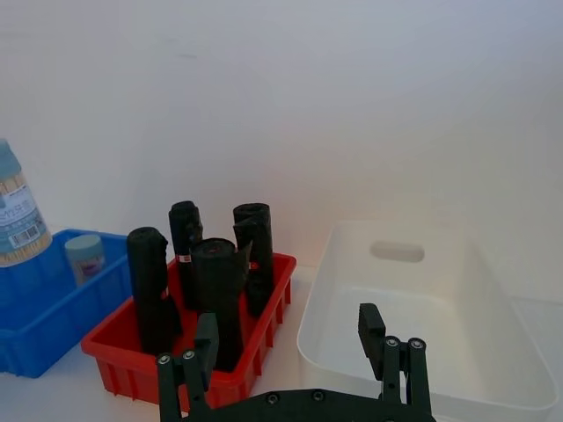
### What's the camera's distance to pixel (364, 18)?
0.456 m

### Can you see whether pixel (277, 229) or pixel (235, 313) is farther from the camera?
Pixel (277, 229)

### What's the distance from my viewpoint to pixel (272, 211)?
0.605 m

### What's the z-distance of pixel (404, 17) from the camera?
0.442 m

### Find the distance between pixel (272, 211) and pixel (404, 17).
0.345 m

### How far off is pixel (385, 248) from whoever took this picture?
0.519 m

### From where this photo was taken, how far away is pixel (237, 122)?
0.562 m

